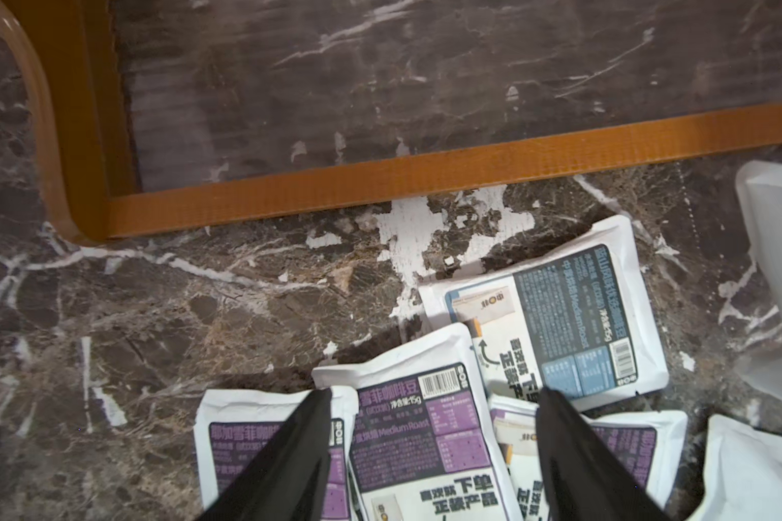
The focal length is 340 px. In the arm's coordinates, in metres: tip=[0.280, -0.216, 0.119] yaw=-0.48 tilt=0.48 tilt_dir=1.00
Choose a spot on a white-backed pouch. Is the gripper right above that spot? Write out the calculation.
White-backed pouch: pixel (425, 454)
Spot straight below the gripper: (425, 308)
Offset right in the image ≈ 0.000 m
Offset up in the image ≈ -0.076 m
Image right, in the arm's axes = (cos(yaw), sin(yaw)) = (cos(-0.48), sin(-0.48)) = (0.887, -0.462)
Image up, in the arm's axes = (-sin(yaw), cos(yaw)) = (0.462, 0.887)
Move = offset right · image right + offset up · image up = 0.000 · (0.887, -0.462) + (-0.076) · (0.462, 0.887) = (-0.035, -0.067) m
New position = tip + move = (0.280, -0.216) + (-0.035, -0.067) = (0.245, -0.283) m
Distance to move = √((-0.035)² + (-0.067)²) = 0.076 m
Lined up (within 0.02 m)? 0.076 ≥ 0.02, so no
